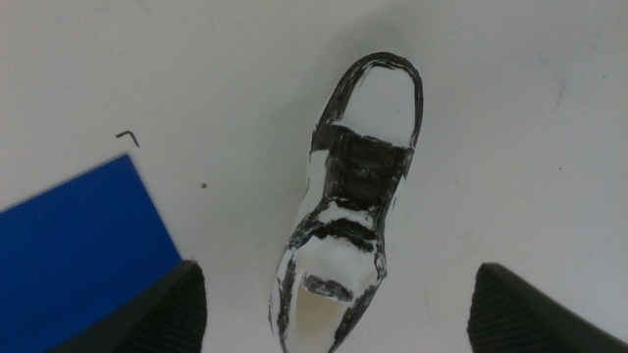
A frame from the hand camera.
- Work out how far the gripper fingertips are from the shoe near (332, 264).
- 7.8 cm
